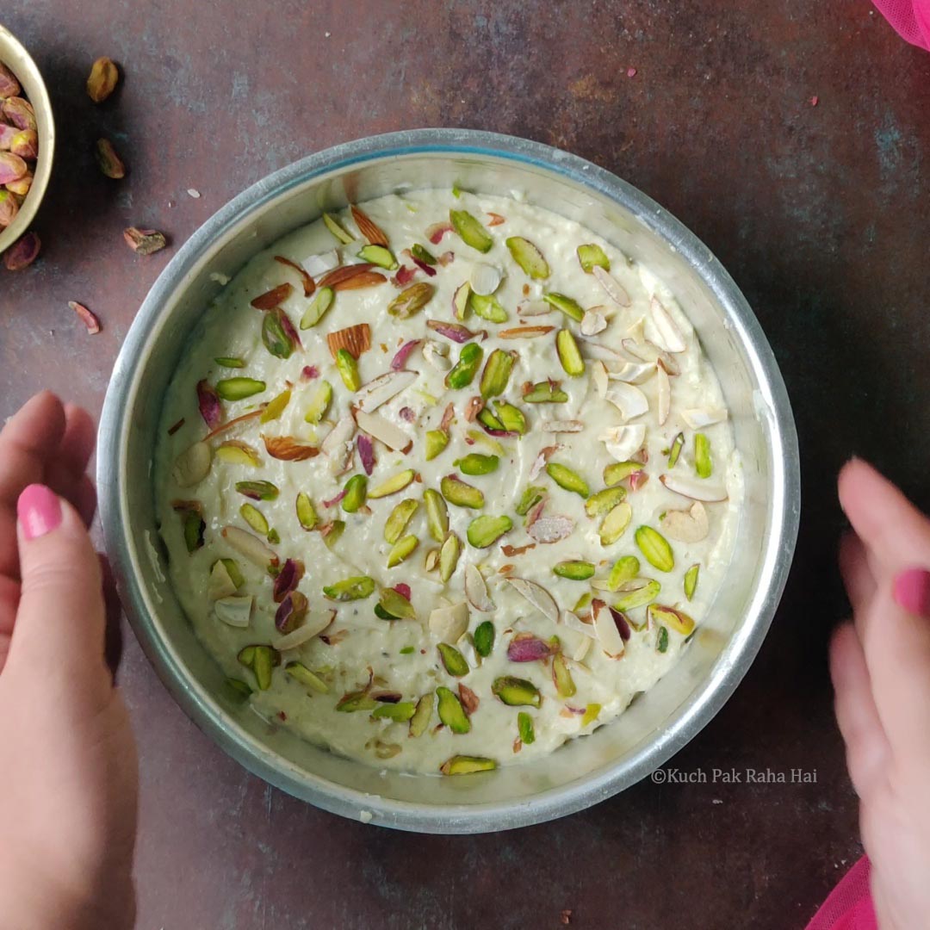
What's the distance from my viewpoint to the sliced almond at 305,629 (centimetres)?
I'd estimate 36.4 cm.

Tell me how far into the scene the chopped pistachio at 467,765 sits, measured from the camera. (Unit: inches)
Depth: 14.6 in.

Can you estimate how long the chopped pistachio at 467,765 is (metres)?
Maybe 0.017 m.

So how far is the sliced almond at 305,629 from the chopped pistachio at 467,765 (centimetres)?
Straight line: 6.2 cm.

